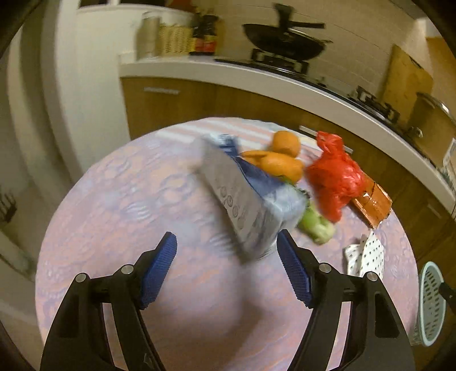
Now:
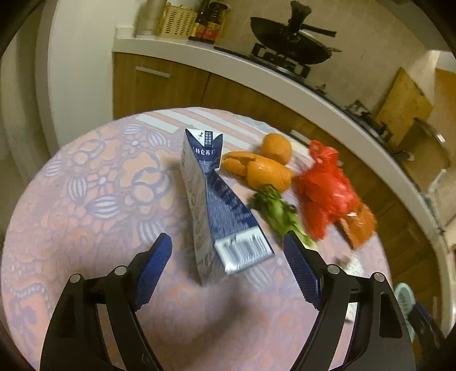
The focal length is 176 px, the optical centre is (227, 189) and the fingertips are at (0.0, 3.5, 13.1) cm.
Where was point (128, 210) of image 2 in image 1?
[158, 212]
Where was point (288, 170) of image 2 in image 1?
[299, 161]
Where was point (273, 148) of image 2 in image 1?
[281, 143]
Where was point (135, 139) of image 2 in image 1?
[158, 152]
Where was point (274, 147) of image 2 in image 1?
[283, 143]
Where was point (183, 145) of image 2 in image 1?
[202, 150]
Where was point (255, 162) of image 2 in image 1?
[267, 158]
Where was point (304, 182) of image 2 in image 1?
[315, 170]
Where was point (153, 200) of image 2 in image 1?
[181, 200]
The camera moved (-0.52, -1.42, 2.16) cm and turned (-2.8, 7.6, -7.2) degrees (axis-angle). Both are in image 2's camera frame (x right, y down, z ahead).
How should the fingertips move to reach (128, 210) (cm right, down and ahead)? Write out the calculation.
Match in image 1: (158, 212)
Lens distortion: too large to triangulate
Depth ~ 14.1 cm
Right of the camera ~ -9.1 cm
Down from the camera ~ 1.9 cm
From the fingertips = (right, down, depth) - fingertips = (-9.1, 1.9, 14.1) - (0.0, 3.5, 13.1) = (-9.1, -1.6, 1.0) cm
Between the fingers? no
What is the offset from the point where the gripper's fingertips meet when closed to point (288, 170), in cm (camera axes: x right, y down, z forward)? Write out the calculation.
Match in image 1: (299, 161)
Lens distortion: too large to triangulate
Depth ~ 21.1 cm
Right of the camera ~ 7.6 cm
Down from the camera ~ -2.4 cm
From the fingertips = (right, down, depth) - fingertips = (7.6, -2.4, 21.1) - (0.0, 3.5, 13.1) = (7.6, -5.9, 8.0) cm
Between the fingers? no
